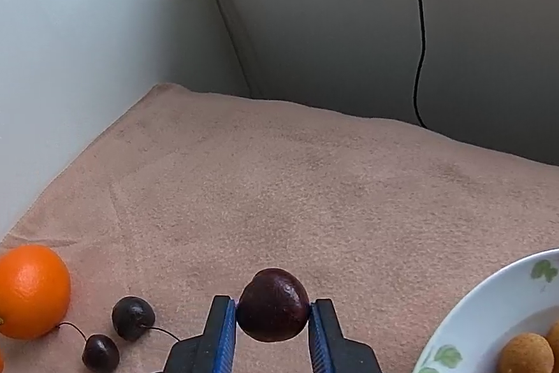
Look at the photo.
Question: How wide does the hand have to open to take the dark cherry at [273, 309]?
Answer: My estimate is 2.2 centimetres.

Question: Estimate how far from the lens the white flowered plate is.
Answer: The camera is 15.2 centimetres from the white flowered plate.

